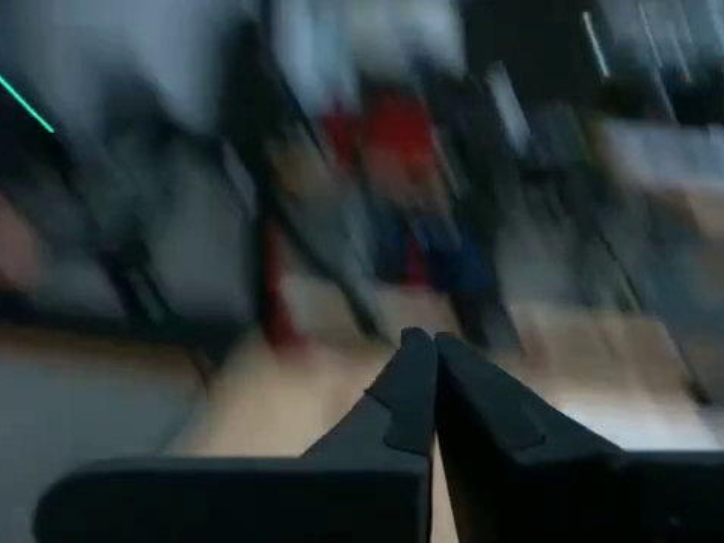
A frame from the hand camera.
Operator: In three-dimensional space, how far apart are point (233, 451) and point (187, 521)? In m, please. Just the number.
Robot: 0.603
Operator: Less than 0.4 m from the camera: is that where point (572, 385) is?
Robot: No.
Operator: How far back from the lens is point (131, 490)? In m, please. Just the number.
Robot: 0.037
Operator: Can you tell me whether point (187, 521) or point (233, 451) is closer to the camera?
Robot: point (187, 521)
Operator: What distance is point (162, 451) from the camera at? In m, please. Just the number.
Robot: 0.597
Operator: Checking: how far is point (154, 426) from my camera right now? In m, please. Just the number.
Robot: 0.638
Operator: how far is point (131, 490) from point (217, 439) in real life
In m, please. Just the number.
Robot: 0.620
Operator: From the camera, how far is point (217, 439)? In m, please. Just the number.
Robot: 0.606
